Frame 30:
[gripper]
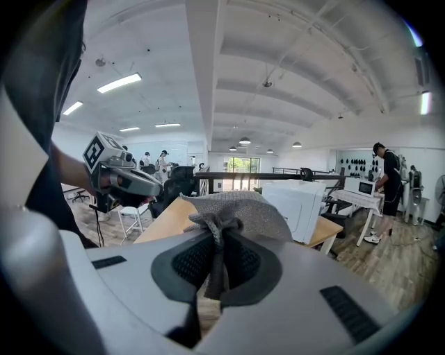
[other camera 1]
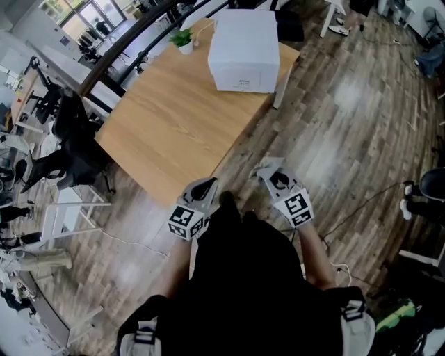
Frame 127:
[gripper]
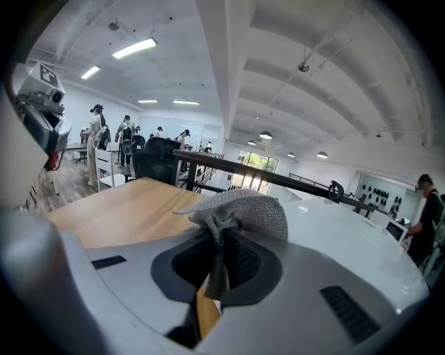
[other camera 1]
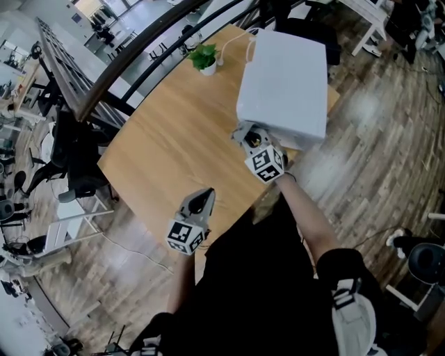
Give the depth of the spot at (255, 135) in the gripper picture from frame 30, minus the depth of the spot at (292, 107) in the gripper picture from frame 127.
279 centimetres
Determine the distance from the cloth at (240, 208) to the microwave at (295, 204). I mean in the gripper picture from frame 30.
~46 centimetres
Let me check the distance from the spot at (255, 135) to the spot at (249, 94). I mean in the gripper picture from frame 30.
~300 centimetres
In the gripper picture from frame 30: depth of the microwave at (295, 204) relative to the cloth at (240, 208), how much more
~32 centimetres
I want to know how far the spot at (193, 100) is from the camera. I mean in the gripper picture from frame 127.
~432 centimetres
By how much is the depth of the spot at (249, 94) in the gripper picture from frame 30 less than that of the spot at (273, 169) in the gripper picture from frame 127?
308 centimetres
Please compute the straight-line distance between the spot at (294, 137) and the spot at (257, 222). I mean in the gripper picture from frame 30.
~736 centimetres
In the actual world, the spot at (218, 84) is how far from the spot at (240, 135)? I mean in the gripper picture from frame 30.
~352 centimetres
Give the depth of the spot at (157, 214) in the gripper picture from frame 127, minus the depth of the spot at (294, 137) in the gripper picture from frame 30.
-509 centimetres
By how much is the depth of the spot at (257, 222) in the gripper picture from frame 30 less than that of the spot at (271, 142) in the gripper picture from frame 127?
561 centimetres
